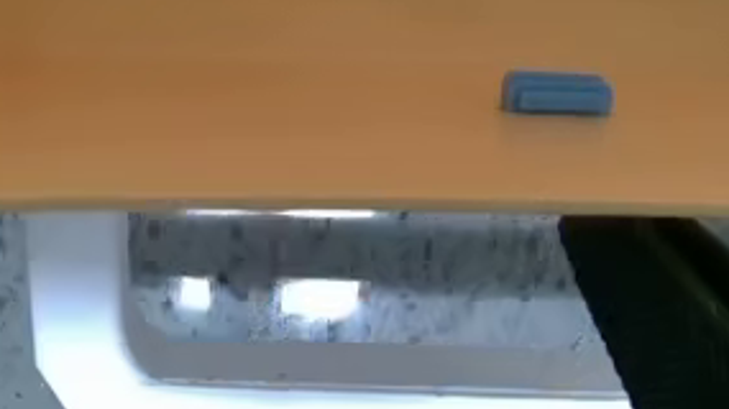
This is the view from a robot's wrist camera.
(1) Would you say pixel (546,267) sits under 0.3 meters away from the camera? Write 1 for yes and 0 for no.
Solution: 1
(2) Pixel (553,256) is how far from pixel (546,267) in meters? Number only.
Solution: 0.003
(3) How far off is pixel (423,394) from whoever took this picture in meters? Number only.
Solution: 0.170
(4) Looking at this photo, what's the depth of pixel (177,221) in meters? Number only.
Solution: 0.163
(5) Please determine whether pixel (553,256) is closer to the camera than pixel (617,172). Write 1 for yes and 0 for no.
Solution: 0
